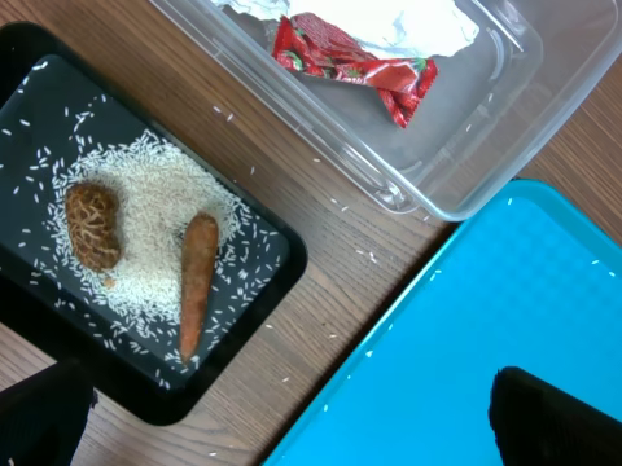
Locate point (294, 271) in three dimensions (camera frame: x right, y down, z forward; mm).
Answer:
(-14, 32, 350)

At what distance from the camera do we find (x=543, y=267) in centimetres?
38.3

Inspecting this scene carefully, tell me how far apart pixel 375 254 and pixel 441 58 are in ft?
0.56

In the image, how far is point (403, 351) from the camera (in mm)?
374

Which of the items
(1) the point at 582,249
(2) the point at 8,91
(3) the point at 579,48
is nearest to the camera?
(3) the point at 579,48

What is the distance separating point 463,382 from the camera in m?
0.39

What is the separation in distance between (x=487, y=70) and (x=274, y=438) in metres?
0.36

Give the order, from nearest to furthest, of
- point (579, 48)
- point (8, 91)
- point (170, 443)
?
point (579, 48) → point (8, 91) → point (170, 443)

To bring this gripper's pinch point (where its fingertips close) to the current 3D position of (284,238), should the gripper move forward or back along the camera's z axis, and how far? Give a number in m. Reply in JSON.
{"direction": "forward", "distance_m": 0.254}

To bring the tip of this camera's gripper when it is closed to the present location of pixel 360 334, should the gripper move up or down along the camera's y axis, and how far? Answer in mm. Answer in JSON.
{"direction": "down", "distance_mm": 55}

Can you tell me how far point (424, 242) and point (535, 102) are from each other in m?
0.14

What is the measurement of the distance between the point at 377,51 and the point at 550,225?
215 mm

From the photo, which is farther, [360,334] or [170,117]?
[360,334]

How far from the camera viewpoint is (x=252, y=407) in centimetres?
36.6

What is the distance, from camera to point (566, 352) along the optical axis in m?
0.40

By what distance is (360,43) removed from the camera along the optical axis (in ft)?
1.04

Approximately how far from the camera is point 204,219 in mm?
318

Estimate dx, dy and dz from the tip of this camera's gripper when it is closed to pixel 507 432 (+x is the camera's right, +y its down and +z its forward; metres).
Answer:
(0.047, 0.009, -0.004)

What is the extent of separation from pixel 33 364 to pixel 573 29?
479 mm

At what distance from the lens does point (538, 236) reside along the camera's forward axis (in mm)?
378

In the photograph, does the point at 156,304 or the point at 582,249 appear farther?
the point at 582,249

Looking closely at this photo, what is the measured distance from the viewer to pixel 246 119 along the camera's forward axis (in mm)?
336

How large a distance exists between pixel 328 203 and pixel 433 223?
9.3 centimetres

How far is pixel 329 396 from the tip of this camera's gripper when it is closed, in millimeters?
296

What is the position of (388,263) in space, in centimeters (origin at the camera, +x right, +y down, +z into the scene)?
(6.6, 2.6, 36.7)

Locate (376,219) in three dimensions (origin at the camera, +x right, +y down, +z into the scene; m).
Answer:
(0.055, -0.011, 0.361)

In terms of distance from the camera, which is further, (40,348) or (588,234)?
(588,234)
